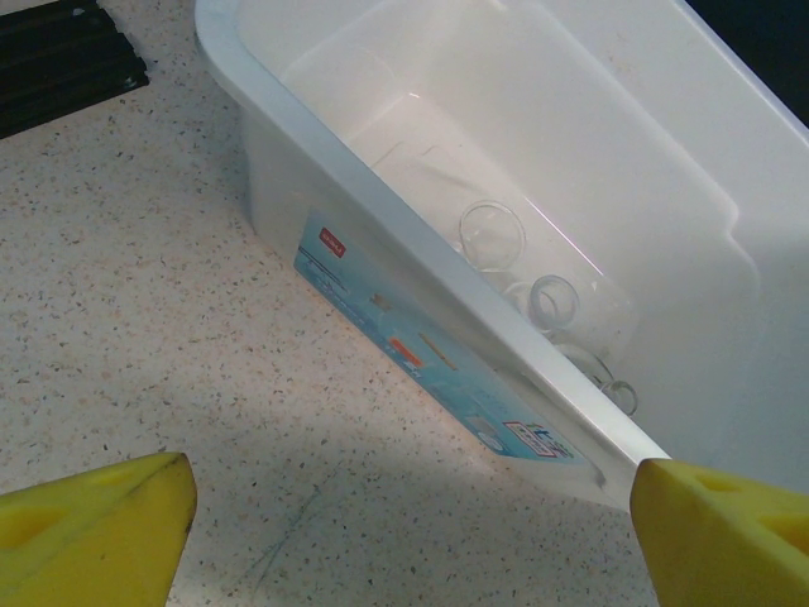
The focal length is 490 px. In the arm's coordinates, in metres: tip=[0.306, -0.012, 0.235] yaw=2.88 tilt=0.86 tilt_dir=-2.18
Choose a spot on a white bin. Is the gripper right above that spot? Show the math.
White bin: pixel (650, 167)
Where the gripper would land: (273, 471)
Offset right in the picture ≈ 0.219 m
Offset up in the picture ≈ 0.196 m
Picture right, in the arm's axes = (cos(yaw), sin(yaw)) = (cos(2.88), sin(2.88)) = (-0.966, 0.259)
Picture up, in the arm's axes = (-sin(yaw), cos(yaw)) = (-0.259, -0.966)
Move = offset right * picture right + offset up * picture up = 0.219 * (-0.966, 0.259) + 0.196 * (-0.259, -0.966) = (-0.262, -0.133) m
Goal = tip + move = (0.306, -0.012) + (-0.262, -0.133) = (0.044, -0.145) m
Distance to move = sqrt((-0.262)^2 + (-0.133)^2) = 0.294 m
Lined up (within 0.02 m)? 0.294 >= 0.02, so no
